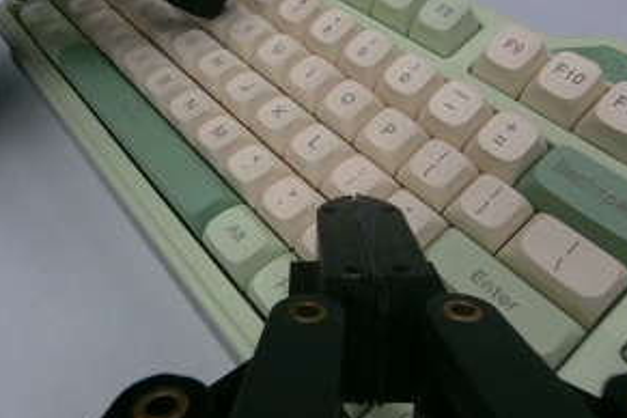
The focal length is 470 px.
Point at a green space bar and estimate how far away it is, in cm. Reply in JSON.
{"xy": [188, 184], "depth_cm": 15.1}
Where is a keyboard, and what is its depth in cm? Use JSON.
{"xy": [569, 164], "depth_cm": 12.4}
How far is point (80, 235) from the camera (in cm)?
18.1
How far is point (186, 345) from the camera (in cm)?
15.1
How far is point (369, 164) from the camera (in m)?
0.140
